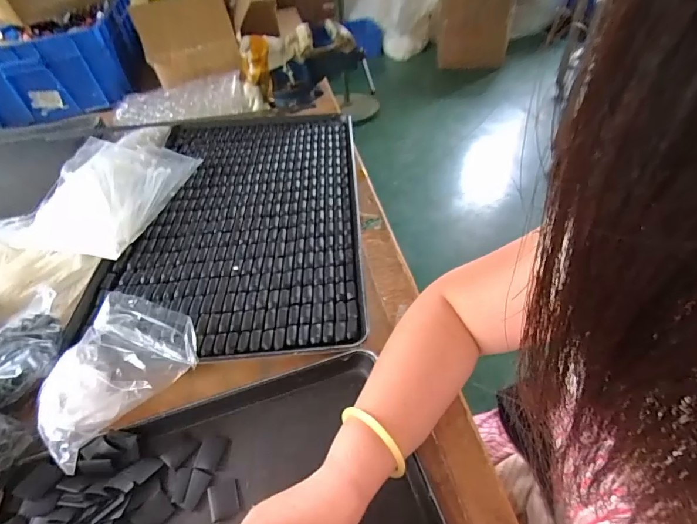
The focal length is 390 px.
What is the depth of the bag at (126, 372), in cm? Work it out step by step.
Opposite edges: (42, 442), (186, 315)
Real size ≈ 21.1 cm
Size in pixels = √((186 − 42)² + (442 − 315)²) = 192 px
Distance = focal length × real size / size in pixels = 390 × 21.1 / 192 = 42.9 cm
